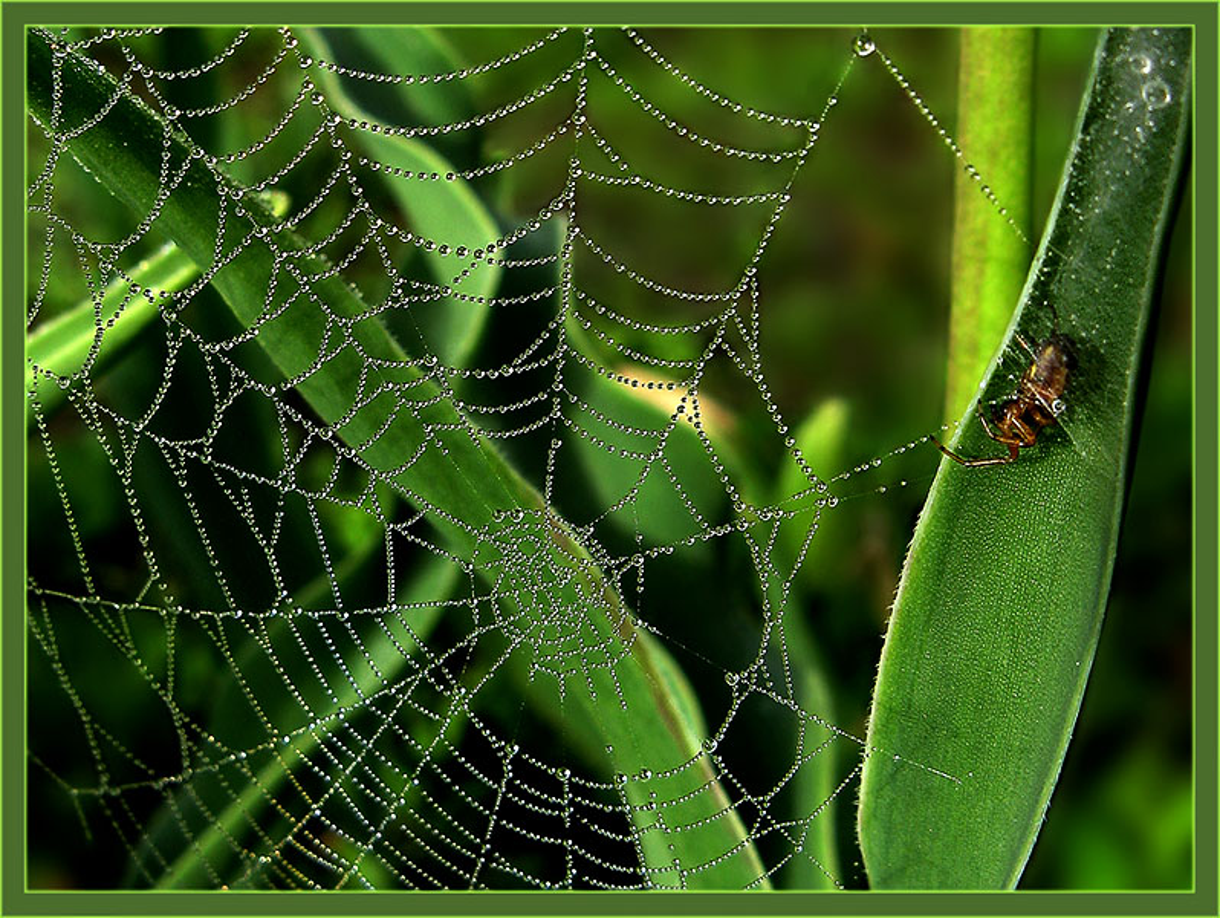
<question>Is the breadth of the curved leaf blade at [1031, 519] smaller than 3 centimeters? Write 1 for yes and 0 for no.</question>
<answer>1</answer>
